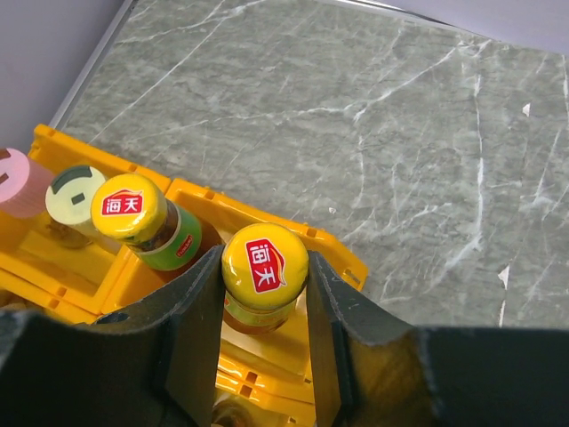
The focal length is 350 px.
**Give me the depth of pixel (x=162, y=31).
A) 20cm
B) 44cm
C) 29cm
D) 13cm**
B) 44cm

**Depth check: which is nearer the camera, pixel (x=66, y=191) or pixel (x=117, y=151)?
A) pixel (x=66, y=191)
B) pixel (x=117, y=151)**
A) pixel (x=66, y=191)

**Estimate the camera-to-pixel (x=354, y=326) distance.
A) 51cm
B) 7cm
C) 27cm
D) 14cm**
B) 7cm

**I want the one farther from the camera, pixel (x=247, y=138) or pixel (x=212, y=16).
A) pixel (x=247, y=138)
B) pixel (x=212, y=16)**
B) pixel (x=212, y=16)

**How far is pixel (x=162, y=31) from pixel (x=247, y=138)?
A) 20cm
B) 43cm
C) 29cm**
A) 20cm

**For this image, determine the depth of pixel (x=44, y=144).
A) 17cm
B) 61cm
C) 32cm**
C) 32cm

